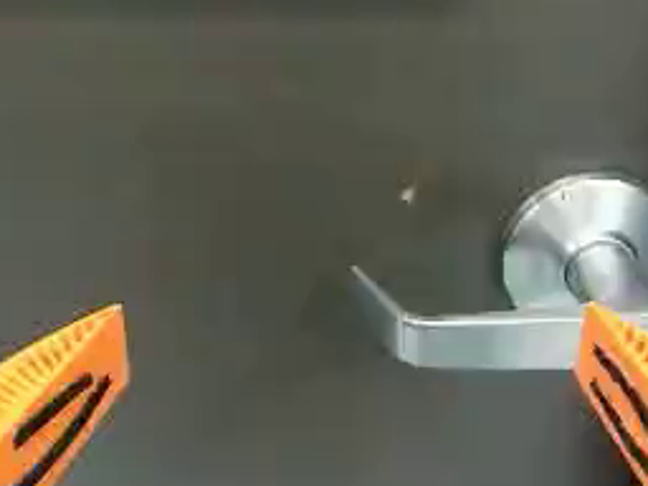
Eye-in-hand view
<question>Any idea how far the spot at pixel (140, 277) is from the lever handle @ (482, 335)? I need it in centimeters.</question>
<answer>17.0 cm</answer>
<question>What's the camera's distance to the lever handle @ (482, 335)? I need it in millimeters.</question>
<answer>250 mm</answer>
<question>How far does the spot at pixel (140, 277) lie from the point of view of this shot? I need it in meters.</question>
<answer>0.309 m</answer>
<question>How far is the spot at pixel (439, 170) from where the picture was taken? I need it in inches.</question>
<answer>11.1 in</answer>
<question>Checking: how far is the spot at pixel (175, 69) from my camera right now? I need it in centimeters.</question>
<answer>26.3 cm</answer>
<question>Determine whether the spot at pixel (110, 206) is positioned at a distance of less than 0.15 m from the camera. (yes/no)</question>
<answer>no</answer>
